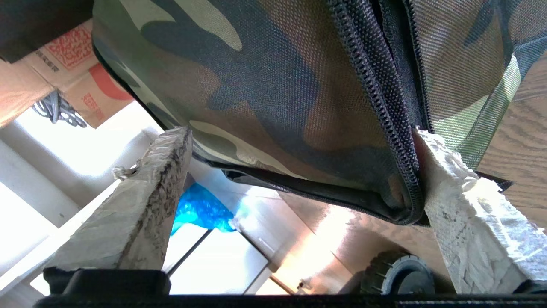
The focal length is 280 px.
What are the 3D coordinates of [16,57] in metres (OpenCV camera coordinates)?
(-0.355, -0.136, 0.374)

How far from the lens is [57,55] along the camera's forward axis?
39.8 cm

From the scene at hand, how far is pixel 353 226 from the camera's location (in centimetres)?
62.2

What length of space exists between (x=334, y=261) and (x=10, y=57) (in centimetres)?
93.4

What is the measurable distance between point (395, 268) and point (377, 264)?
0.038 meters

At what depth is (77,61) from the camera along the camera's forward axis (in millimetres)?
408

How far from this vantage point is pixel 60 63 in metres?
0.400

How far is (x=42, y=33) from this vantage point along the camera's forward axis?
0.365m

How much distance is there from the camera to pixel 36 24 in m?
0.342

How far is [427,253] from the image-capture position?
478 mm

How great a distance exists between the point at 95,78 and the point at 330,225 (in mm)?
603

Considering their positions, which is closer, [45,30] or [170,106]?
[170,106]

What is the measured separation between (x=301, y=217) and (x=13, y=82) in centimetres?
72.3

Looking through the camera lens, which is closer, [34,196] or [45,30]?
[45,30]

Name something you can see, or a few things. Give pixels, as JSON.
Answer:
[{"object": "zipper", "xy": [375, 99]}]

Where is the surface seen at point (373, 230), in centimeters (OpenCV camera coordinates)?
(20.4, 15.3, 56.5)

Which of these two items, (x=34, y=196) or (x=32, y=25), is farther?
(x=34, y=196)

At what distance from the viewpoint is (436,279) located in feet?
1.726
